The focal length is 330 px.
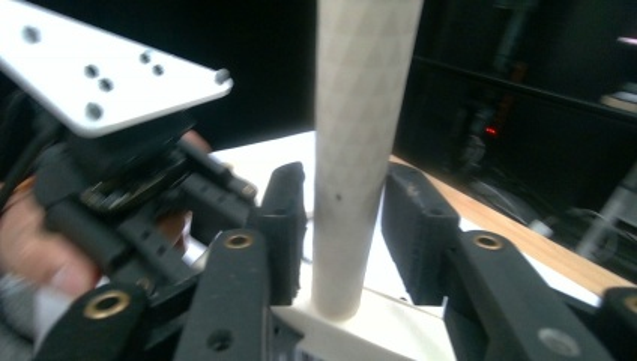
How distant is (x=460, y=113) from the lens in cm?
170.9

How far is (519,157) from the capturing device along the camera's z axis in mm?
1773

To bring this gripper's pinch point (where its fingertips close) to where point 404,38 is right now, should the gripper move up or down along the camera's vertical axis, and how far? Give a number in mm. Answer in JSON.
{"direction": "up", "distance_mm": 38}

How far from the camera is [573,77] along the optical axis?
1.525 metres

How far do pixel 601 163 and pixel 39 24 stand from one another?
6.191 ft

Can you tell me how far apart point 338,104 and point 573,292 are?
0.444 metres

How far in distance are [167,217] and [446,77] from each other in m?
1.663

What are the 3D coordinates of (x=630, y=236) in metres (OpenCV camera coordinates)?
(1.338, 0.243, 1.392)

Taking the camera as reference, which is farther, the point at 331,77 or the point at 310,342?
the point at 310,342

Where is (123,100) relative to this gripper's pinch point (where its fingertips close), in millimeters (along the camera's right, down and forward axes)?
(-84, -38, 13)

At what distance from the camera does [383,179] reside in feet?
0.301

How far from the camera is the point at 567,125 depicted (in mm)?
1547

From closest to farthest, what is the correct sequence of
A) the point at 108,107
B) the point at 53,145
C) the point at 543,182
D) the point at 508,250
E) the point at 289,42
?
1. the point at 508,250
2. the point at 108,107
3. the point at 53,145
4. the point at 289,42
5. the point at 543,182

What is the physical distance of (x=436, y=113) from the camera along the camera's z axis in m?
1.689

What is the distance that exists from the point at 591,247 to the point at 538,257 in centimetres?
135.2

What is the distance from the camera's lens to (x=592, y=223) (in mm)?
1485

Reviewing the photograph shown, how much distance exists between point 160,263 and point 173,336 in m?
0.079

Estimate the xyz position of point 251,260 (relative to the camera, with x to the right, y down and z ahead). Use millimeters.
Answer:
(-13, 16, 65)

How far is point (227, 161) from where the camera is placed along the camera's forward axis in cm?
52.9

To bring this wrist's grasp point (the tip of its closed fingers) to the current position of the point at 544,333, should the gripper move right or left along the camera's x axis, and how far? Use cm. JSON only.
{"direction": "right", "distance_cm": 2.5}

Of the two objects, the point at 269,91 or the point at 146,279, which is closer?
the point at 146,279

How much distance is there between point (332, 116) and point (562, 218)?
1.956 m

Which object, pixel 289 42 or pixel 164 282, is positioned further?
pixel 289 42

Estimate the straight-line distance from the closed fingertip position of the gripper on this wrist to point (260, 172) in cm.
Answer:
43.4

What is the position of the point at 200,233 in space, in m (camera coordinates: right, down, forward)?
(-0.067, 0.030, 0.185)

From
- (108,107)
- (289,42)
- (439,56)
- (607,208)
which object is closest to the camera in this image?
(108,107)

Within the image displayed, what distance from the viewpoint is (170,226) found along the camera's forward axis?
176 millimetres
